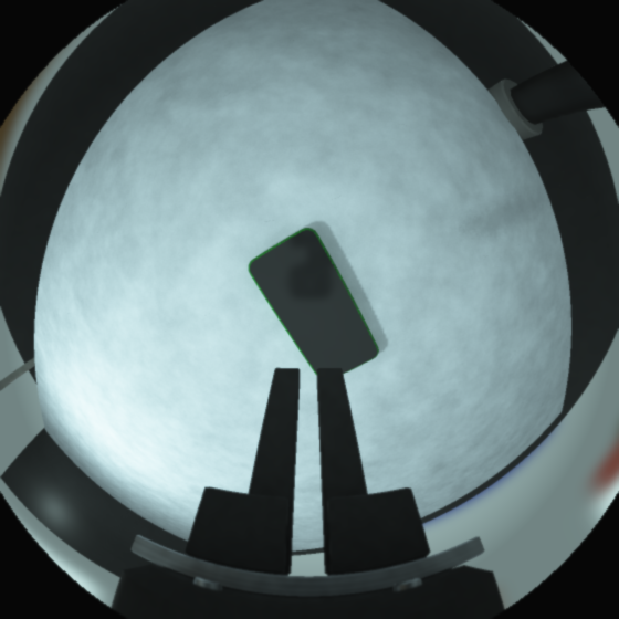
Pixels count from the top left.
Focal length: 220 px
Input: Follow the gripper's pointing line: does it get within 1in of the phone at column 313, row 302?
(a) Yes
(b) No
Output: (a)
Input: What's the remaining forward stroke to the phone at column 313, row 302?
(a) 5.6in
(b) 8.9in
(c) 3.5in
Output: (c)
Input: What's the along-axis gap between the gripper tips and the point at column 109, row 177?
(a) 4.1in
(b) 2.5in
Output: (a)
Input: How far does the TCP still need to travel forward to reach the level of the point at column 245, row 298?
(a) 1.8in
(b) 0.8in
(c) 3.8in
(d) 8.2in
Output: (c)
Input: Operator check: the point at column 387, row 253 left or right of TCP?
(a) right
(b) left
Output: (a)
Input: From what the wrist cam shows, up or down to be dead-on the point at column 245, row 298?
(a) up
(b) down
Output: (a)
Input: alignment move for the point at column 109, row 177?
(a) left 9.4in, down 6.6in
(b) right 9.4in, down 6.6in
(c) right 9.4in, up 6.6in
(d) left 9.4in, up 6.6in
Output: (d)
